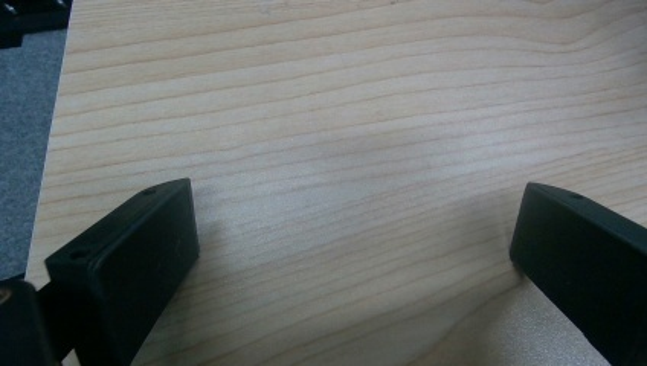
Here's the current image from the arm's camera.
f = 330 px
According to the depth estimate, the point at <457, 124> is 145 mm from the camera.
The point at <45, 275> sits 105 mm from the camera.
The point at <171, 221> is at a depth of 81 mm.
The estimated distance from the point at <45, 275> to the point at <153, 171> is 48 mm.
